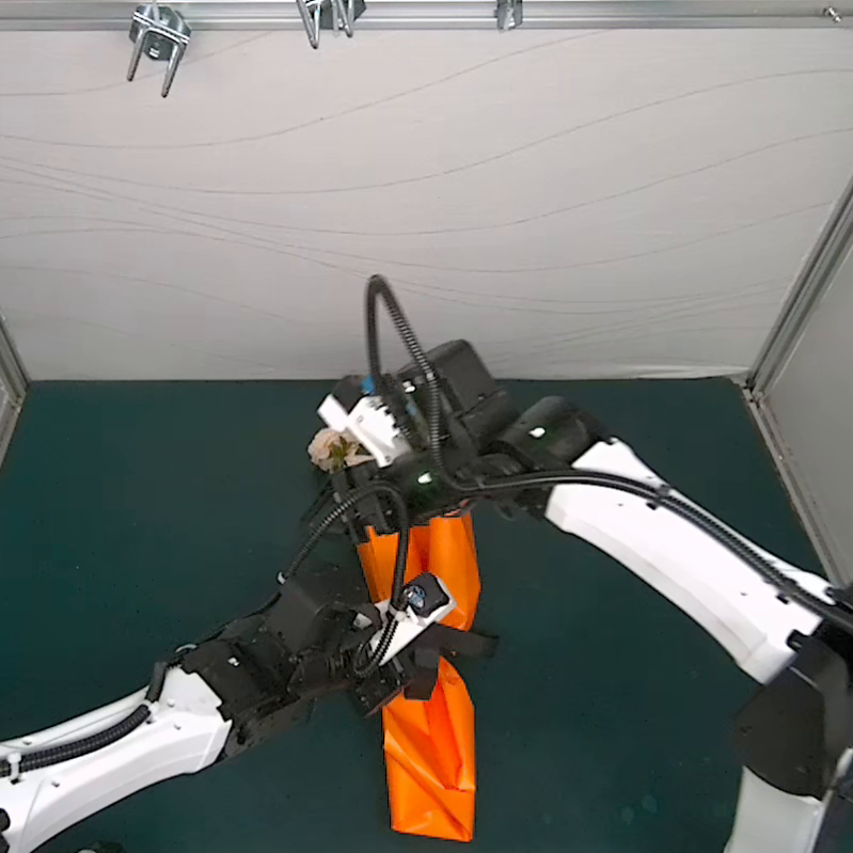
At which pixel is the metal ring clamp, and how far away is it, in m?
(508, 11), 0.798 m
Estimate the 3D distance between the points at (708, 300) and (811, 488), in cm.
32.2
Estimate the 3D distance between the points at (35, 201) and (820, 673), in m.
0.994
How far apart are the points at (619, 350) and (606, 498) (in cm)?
77.6
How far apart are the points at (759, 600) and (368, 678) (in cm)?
35.7
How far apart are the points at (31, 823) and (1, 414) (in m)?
0.914
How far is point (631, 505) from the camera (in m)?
0.531
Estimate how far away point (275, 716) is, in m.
0.606
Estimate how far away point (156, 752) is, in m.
0.525
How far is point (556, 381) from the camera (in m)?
1.242
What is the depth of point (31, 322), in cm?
117.7
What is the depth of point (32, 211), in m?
1.024
